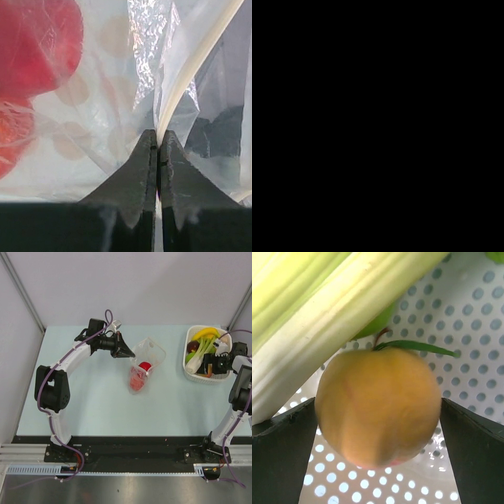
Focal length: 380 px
From the camera's point of view, is the spot at pixel (169, 138) or the spot at pixel (240, 227) farther away?
I'd go with the spot at pixel (169, 138).
Which is nearest the camera out of the spot at pixel (151, 149) and the spot at pixel (134, 189)?
The spot at pixel (134, 189) is nearer.
What's the length of the vector from the spot at pixel (65, 214) to the spot at pixel (185, 160)? No need to be exact.
Close to 78 mm.
the camera and the spot at pixel (65, 214) more than 49 mm apart? (yes/no)
No
What is the direct line distance between the spot at pixel (169, 163) and the spot at pixel (169, 138)? No need to be exact.
Estimated: 26 mm.
What is the depth value of the spot at pixel (169, 163)? No need to be exact.
About 108 mm.
